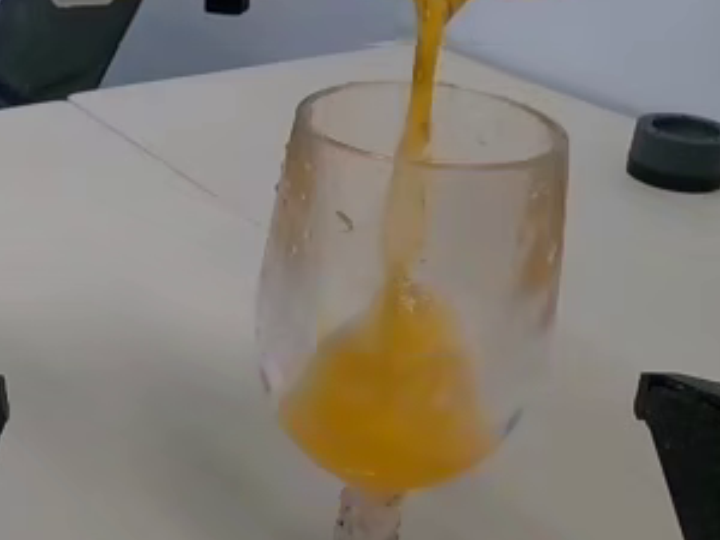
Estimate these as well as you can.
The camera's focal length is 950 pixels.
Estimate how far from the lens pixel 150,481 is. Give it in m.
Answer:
about 0.341 m
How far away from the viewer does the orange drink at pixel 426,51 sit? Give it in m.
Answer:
about 0.228 m
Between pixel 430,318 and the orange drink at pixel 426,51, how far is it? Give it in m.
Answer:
about 0.065 m
